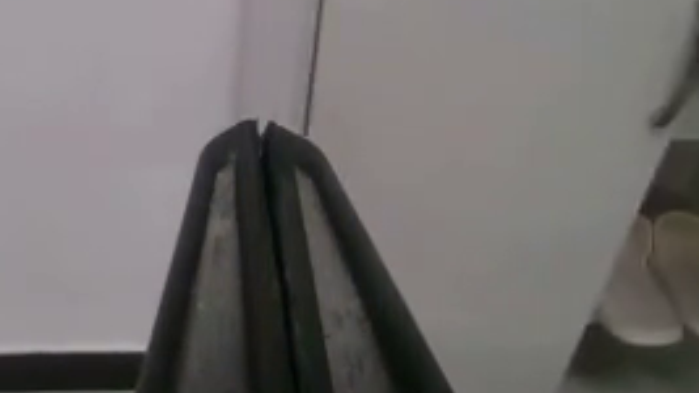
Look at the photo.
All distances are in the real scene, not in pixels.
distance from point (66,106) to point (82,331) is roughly 31.6 centimetres
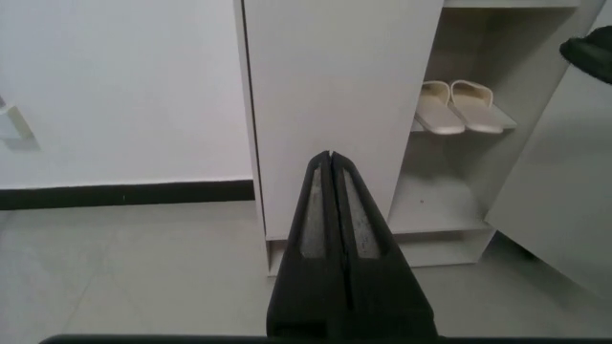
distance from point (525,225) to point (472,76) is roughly 33.3 centimetres
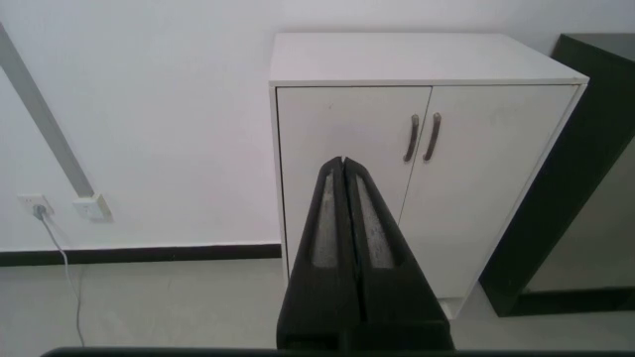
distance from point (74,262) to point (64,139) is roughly 49.0 centimetres
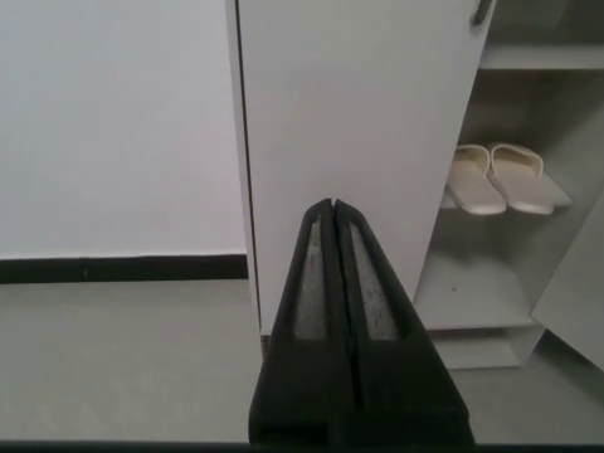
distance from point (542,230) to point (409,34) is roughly 45.0 centimetres
